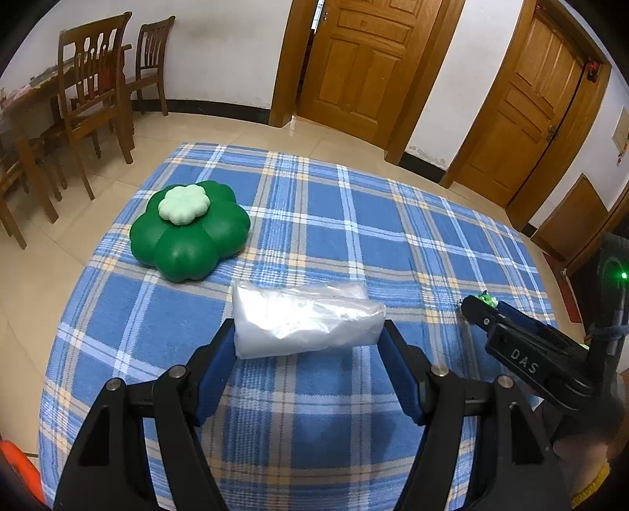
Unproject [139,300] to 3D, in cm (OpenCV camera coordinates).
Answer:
(-12.0, 2.8, 13.6)

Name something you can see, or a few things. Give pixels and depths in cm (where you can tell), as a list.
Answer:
- crumpled clear plastic bag [307,317]
- green flower-shaped container [189,229]: 14.8 cm
- blue checked tablecloth [354,219]: 22.8 cm

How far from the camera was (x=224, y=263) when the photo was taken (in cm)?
17.0

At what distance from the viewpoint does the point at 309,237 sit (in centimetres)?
20.4

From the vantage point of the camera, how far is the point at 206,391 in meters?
0.070

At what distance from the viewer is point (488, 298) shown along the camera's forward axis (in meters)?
0.178

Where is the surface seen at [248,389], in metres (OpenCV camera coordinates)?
(-0.037, 0.075, 0.123)

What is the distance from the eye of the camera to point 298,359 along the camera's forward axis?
14.0cm

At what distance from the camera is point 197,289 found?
0.502 ft

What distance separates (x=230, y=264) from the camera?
0.171 meters

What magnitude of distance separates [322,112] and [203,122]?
0.946 meters

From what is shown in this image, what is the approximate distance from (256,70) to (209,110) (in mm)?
538

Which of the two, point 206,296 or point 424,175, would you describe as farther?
point 424,175

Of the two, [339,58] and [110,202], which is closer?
[110,202]

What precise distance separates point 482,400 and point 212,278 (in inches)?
6.67

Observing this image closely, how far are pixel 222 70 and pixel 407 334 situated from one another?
196.7 centimetres

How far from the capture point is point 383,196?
266mm

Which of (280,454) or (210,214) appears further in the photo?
(210,214)
